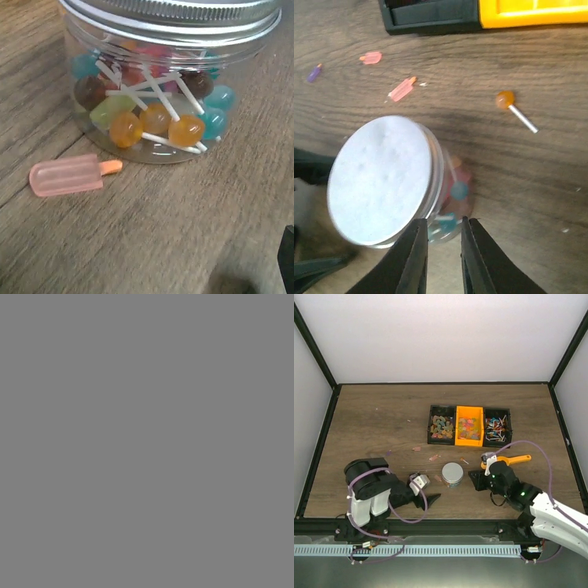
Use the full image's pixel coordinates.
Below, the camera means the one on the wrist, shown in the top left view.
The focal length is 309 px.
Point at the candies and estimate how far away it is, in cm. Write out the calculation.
Location: (140, 129)
Edges: (114, 119), (137, 142)
Size in the image = √((137 - 114)² + (142 - 119)²) = 33 px
Real size ≈ 1.4 cm
Distance from the camera = focal length · real size / size in the image = 309 · 1.4 / 33 = 13.1 cm
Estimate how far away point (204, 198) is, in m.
0.130
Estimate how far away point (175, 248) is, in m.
0.114
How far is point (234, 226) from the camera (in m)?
0.123
